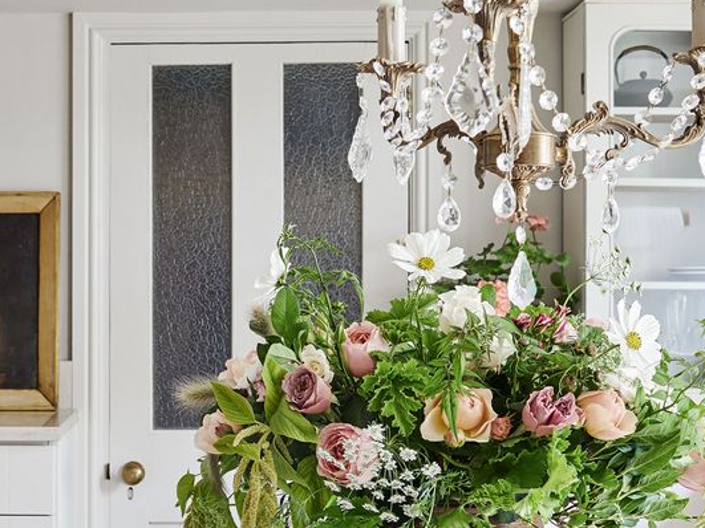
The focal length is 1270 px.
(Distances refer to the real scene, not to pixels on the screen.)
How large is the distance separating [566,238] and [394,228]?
1.62ft

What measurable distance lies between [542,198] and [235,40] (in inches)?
40.3

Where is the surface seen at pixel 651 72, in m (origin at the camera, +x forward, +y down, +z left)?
(3.75, -0.53, -0.82)

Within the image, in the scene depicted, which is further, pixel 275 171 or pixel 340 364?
pixel 275 171

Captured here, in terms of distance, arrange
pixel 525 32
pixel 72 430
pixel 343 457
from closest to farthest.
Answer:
pixel 343 457 → pixel 525 32 → pixel 72 430

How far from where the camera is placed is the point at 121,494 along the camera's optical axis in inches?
145

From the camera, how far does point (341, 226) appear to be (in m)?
3.84

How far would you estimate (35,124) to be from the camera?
3.75 meters

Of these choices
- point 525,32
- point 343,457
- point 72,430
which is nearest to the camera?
point 343,457

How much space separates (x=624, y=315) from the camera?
147cm

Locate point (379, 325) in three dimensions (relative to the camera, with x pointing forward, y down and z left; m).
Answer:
(1.48, 0.07, -0.03)

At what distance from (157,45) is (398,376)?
8.63ft

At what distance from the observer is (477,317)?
1.42 m

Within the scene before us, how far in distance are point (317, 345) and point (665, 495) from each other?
0.44 metres

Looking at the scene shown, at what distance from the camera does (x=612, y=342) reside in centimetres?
142

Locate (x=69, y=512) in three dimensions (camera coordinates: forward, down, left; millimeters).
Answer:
(3578, 718, 811)

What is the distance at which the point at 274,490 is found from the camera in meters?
1.37

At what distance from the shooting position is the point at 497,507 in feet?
4.54

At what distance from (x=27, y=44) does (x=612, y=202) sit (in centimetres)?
243

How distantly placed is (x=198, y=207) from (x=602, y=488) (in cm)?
248

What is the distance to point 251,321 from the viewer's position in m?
1.60
